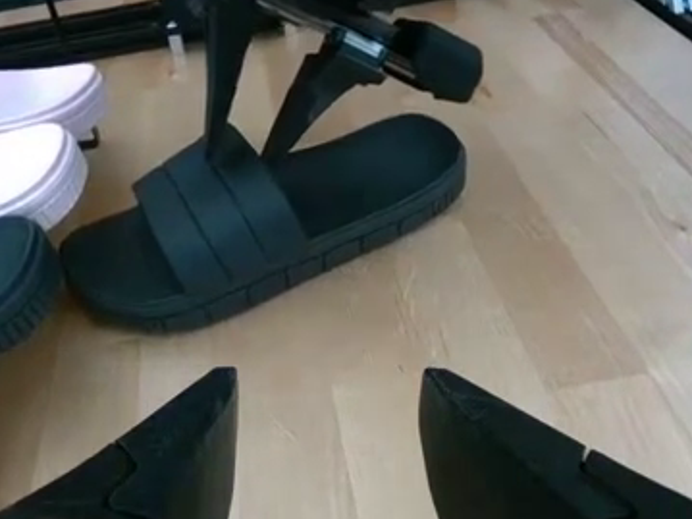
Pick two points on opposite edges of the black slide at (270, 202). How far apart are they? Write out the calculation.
True span ~ 23.4 cm
Endpoints: (76, 294), (438, 123)
Span in the image = sqrt((438 - 76)**2 + (294 - 123)**2) = 400 px
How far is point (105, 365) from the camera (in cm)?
32.5
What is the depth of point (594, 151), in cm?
39.9
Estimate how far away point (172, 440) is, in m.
0.075
